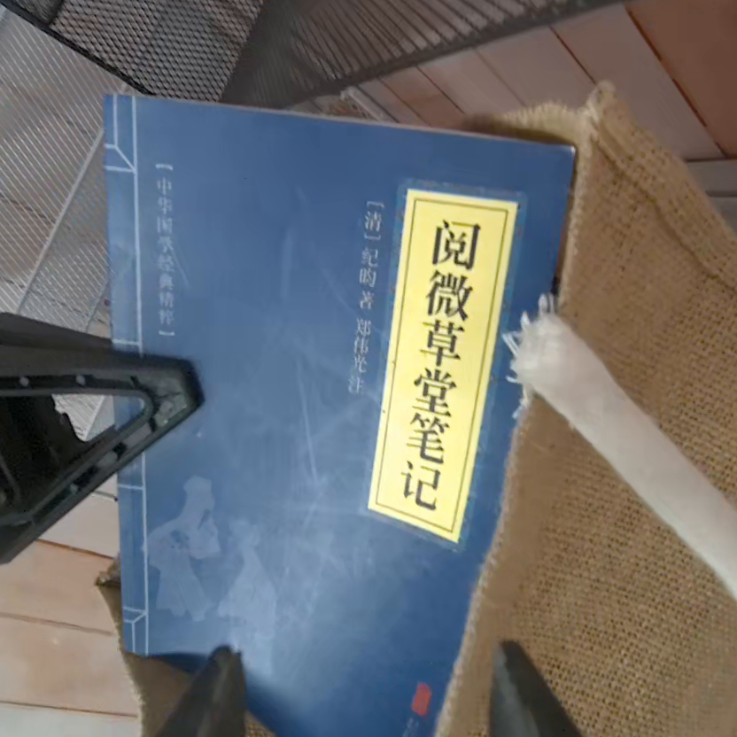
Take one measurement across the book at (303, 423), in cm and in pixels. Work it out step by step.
Actual size ≈ 17.2 cm
Opposite edges: (267, 726), (341, 118)
Size in pixels = √((341 - 267)² + (726 - 118)²) = 612 px
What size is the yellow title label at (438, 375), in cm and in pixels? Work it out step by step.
Actual size ≈ 8.1 cm
Opposite edges: (419, 527), (462, 196)
Size in pixels = √((462 - 419)² + (527 - 196)²) = 334 px
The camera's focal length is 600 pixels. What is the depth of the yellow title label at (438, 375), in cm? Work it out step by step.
Depth = focal length × actual size / size in pixels = 600 × 8.1 / 334 = 14.6 cm
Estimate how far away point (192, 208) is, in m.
0.152
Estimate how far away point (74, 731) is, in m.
0.558
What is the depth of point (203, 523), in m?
0.180
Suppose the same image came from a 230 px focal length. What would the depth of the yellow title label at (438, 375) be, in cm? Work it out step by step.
Depth = focal length × actual size / size in pixels = 230 × 8.1 / 334 = 5.6 cm
